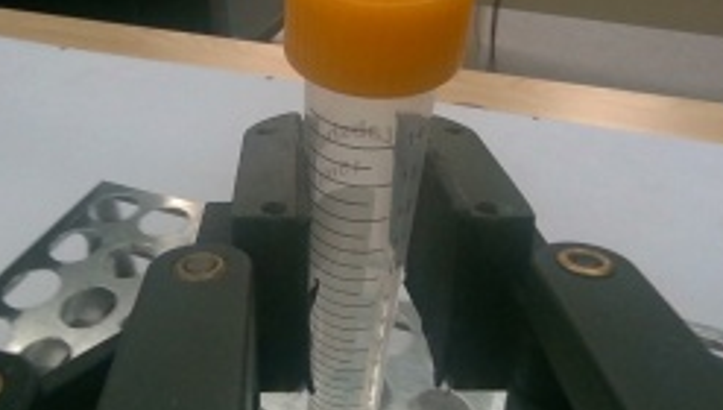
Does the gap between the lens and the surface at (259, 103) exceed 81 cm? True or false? False
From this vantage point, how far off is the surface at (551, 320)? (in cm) 7.1 cm
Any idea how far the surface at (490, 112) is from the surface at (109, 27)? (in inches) 15.7 in
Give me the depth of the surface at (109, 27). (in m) 0.619 m
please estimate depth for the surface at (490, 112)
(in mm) 455 mm
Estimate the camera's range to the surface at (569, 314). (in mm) 67 mm
